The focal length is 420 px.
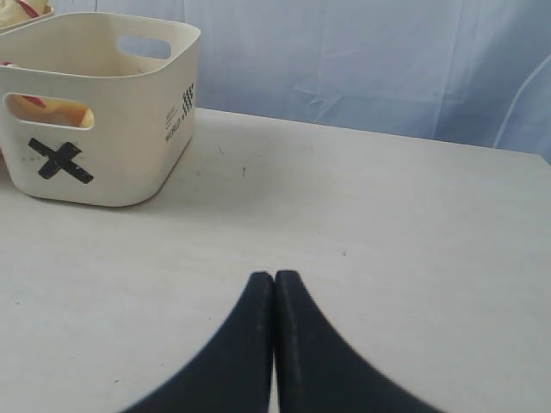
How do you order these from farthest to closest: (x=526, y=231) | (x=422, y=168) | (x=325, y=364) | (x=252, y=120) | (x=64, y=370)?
(x=252, y=120), (x=422, y=168), (x=526, y=231), (x=64, y=370), (x=325, y=364)

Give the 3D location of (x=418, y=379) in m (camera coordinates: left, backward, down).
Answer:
(-0.103, -0.306, 0.136)

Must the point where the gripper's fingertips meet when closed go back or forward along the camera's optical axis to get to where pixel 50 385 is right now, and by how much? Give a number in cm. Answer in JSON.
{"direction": "forward", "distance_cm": 15.5}

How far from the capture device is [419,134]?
775 mm

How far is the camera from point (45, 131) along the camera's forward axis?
0.388 m

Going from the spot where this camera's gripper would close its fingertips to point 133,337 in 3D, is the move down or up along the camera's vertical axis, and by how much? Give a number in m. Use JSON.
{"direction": "down", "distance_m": 0.077}

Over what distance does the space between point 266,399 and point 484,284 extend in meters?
0.391

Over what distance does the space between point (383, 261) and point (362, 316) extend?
7.7cm

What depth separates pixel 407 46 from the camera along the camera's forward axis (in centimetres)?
70.0

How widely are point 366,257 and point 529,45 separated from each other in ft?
1.609

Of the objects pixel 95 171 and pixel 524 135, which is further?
pixel 524 135

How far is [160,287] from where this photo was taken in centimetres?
35.4

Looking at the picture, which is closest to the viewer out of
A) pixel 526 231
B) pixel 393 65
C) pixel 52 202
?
pixel 52 202

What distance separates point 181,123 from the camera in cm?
50.9

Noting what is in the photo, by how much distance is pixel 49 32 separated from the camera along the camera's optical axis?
50.1 cm

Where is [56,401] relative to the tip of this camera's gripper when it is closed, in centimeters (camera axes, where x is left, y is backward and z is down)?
(13.5, -14.7, 10.1)

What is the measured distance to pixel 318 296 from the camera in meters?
0.364

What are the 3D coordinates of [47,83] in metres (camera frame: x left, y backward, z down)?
(0.189, -0.357, -0.087)

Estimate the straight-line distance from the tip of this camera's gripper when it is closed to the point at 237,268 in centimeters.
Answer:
26.8

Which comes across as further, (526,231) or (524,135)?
(524,135)

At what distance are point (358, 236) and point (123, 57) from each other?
0.400m

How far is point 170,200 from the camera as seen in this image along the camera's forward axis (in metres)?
0.463

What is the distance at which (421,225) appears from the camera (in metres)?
0.468

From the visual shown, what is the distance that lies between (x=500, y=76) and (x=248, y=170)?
461 mm

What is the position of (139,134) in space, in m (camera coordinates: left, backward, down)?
(0.128, -0.401, -0.051)

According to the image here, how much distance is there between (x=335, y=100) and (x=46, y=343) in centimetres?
60.9

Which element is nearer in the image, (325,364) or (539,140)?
(325,364)
